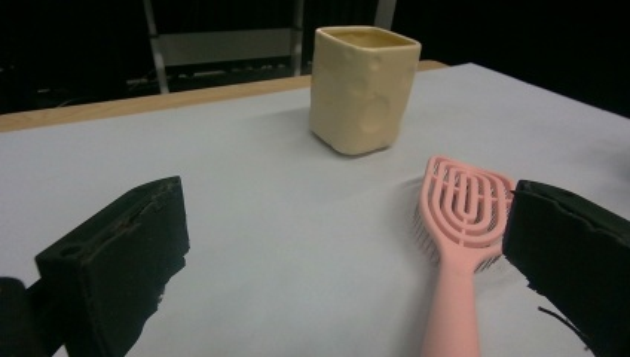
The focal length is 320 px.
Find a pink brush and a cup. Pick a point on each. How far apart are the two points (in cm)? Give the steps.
Pink brush: pixel (467, 192), depth ~ 25.8 cm
Cup: pixel (366, 57), depth ~ 27.3 cm
Offset across the image ~ 13.9 cm
Depth offset = 27.3 - 25.8 = 1.5 cm
Distance = sqrt(offset across the image**2 + depth offset**2) = sqrt(13.9**2 + 1.5**2) = 14.0 cm
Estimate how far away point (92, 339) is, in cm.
5.8
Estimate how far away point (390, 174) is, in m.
0.320
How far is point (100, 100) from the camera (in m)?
1.568
